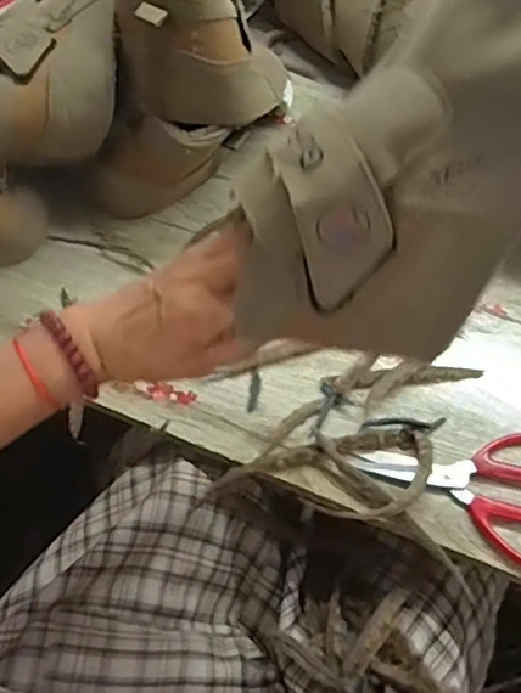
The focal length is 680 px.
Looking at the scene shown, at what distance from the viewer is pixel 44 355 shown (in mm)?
399

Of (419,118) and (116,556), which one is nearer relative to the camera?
(419,118)

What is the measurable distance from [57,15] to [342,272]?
1.320 ft

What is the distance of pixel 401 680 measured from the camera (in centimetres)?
48.9

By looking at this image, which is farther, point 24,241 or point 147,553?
point 24,241

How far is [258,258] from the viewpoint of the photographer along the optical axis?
0.351 m

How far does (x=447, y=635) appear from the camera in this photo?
1.742 ft

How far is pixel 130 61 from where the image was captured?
0.539 m

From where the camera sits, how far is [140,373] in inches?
15.87

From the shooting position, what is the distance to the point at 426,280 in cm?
32.6

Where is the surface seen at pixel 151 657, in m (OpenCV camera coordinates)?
(-0.077, 0.218, 0.494)

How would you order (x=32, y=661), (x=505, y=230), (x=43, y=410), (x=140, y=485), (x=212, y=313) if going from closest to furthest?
1. (x=505, y=230)
2. (x=212, y=313)
3. (x=43, y=410)
4. (x=32, y=661)
5. (x=140, y=485)

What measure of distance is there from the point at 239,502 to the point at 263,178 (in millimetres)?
302

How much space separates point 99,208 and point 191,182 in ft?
0.313

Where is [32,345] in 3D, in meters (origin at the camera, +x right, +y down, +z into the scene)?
(-0.137, -0.001, 0.403)

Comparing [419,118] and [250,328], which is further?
[250,328]

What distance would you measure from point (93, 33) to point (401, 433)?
408mm

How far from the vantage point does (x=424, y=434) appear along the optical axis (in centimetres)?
53.7

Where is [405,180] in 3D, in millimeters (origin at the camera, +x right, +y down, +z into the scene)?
(70, -81, 325)

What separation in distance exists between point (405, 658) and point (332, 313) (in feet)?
0.932

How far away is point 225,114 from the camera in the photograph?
0.565m

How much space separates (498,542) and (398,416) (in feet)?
0.373

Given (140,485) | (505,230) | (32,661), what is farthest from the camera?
(140,485)
